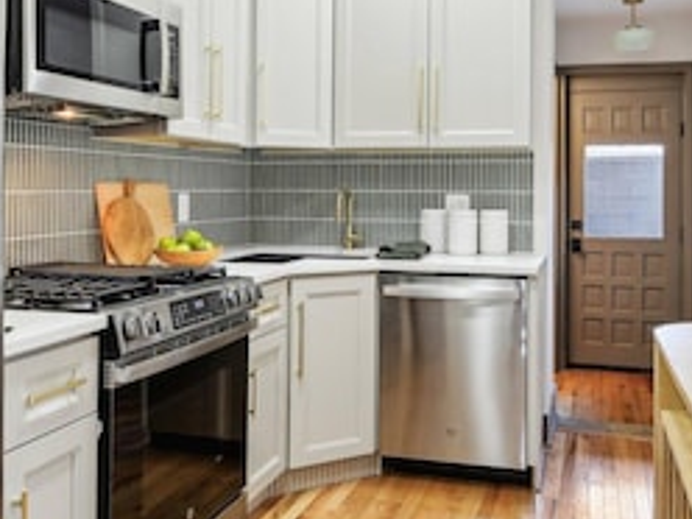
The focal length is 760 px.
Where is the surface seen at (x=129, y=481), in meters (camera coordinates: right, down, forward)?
(-0.53, 0.54, 1.98)

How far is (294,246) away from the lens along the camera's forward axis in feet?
12.7

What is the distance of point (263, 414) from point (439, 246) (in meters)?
1.20

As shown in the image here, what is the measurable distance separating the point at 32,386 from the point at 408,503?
1.78 m

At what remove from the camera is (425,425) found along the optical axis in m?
3.20

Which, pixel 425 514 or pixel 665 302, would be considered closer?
pixel 425 514

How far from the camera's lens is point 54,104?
7.19 feet

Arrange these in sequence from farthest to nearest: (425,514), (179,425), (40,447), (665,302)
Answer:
1. (665,302)
2. (425,514)
3. (179,425)
4. (40,447)

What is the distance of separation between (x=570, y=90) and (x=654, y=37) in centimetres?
67

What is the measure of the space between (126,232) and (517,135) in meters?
1.69

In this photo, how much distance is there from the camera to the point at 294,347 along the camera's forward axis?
9.89ft

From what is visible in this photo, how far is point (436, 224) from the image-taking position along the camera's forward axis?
355 cm

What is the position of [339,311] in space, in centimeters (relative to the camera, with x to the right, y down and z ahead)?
(-2, 19, 311)

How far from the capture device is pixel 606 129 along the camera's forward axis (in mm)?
5259

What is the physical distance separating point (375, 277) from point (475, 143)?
78cm

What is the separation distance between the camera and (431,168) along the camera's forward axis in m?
3.68

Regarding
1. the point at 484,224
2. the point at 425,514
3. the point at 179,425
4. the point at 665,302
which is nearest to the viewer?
the point at 179,425

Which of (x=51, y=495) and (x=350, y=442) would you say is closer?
(x=51, y=495)

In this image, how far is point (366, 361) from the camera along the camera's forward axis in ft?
10.5

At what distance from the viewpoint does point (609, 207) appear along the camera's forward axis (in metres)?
5.31

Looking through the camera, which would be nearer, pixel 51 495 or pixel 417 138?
pixel 51 495

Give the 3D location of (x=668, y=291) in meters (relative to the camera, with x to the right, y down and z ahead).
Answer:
(2.25, 0.20, 5.19)

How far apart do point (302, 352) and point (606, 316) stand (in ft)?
10.1
